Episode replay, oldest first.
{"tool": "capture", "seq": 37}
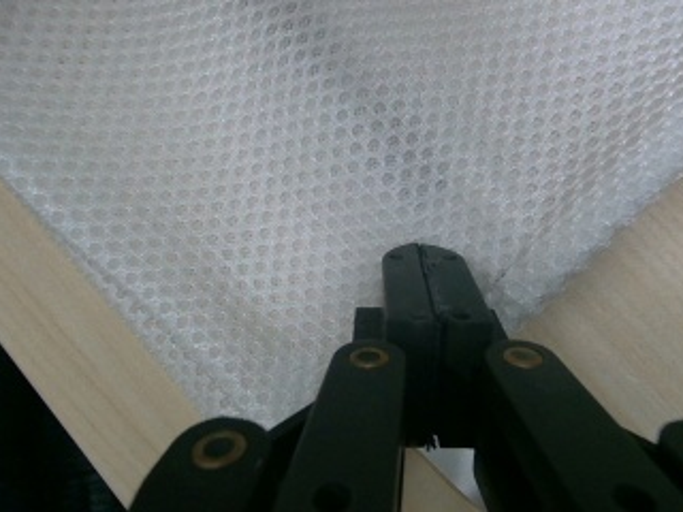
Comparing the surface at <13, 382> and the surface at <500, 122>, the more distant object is the surface at <13, 382>.
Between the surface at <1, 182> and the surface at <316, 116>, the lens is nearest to the surface at <316, 116>.
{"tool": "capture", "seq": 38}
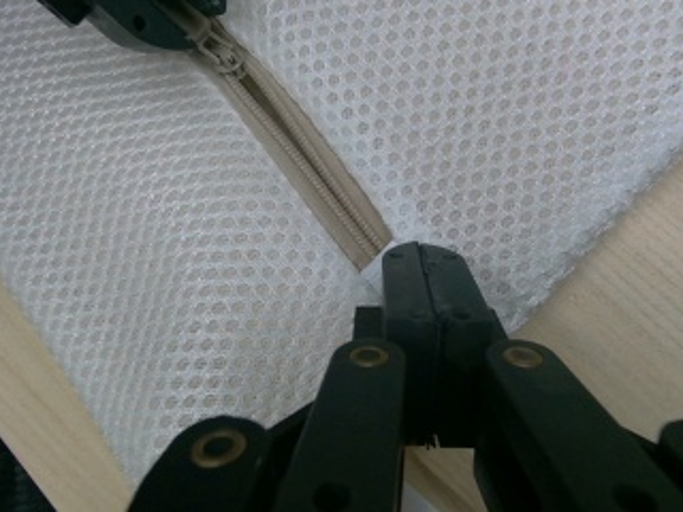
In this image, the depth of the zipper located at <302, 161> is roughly 4.7 in.
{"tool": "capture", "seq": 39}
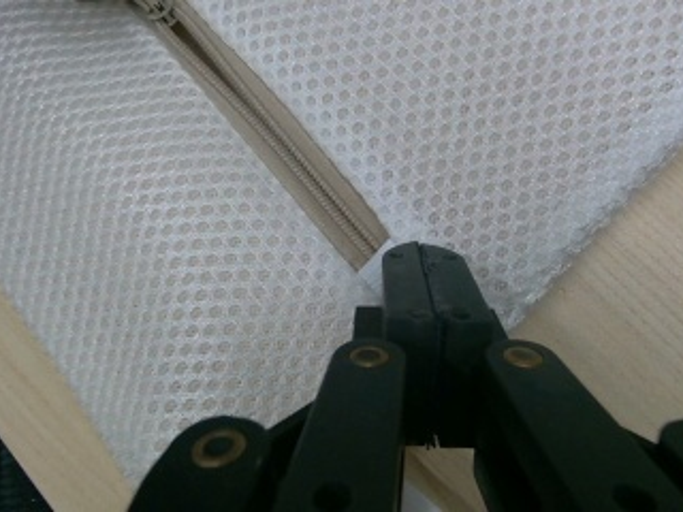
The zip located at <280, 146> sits 4.7 in from the camera.
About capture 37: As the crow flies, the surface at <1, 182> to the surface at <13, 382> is 2.6 in.
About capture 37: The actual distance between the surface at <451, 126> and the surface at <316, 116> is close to 1.2 in.
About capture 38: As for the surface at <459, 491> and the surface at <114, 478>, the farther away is the surface at <114, 478>.
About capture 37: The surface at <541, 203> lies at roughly 3.7 in from the camera.
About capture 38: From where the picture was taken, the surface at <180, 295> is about 4.7 in away.
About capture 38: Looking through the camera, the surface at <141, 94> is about 5.2 in away.
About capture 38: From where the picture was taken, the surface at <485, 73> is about 4.4 in away.
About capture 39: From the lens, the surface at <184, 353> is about 4.7 in away.
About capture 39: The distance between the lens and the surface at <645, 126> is 4.0 in.
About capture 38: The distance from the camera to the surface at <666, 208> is 3.9 in.
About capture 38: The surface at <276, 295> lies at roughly 4.6 in from the camera.
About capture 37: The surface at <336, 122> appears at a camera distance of 4.0 in.
